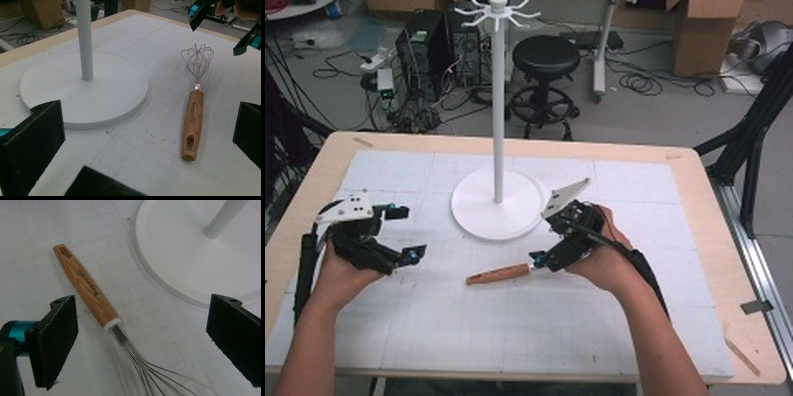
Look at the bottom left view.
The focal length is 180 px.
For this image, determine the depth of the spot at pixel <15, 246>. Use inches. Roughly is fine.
9 inches
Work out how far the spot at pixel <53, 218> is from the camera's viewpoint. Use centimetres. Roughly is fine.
24 centimetres
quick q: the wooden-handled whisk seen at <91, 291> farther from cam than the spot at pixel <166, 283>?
No
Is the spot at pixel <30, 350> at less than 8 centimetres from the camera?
Yes
